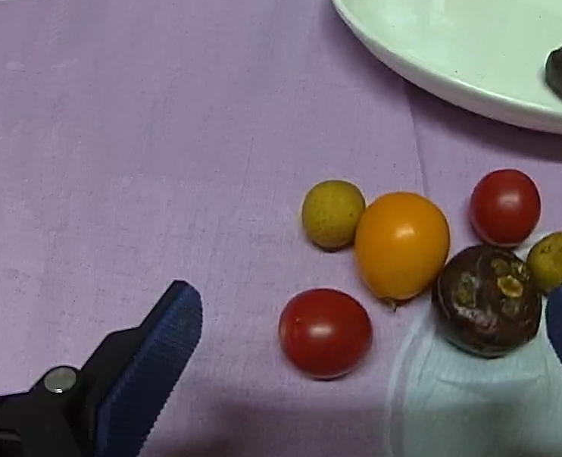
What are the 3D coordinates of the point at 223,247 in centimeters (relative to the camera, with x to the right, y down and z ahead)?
(-2.3, 0.8, 18.8)

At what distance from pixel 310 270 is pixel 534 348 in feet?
0.299

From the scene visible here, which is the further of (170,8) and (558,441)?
(170,8)

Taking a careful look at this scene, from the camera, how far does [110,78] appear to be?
0.254 metres

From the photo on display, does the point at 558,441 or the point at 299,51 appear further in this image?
the point at 299,51

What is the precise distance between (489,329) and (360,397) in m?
0.049

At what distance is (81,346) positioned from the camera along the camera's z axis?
0.542 ft

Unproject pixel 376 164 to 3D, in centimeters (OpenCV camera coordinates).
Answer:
(4.3, -2.9, 20.7)

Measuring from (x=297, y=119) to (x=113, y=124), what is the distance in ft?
0.320

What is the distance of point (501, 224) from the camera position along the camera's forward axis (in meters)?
0.165

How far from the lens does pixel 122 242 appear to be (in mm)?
191

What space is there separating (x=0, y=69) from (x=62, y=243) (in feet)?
0.539

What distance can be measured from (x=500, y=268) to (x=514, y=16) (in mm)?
225

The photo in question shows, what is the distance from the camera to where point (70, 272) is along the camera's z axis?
0.603 ft

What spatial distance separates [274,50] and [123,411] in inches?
9.06

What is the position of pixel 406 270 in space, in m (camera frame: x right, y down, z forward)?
(0.042, 0.015, 0.153)

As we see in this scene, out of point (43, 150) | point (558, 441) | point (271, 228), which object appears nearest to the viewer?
point (558, 441)

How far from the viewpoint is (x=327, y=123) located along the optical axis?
224mm

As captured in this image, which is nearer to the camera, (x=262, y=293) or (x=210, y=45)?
(x=262, y=293)

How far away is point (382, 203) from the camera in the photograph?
6.36 inches

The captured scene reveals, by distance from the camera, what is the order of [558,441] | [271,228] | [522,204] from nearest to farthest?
[558,441]
[522,204]
[271,228]

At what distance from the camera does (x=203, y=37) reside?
0.897ft

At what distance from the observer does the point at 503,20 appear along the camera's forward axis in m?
0.272
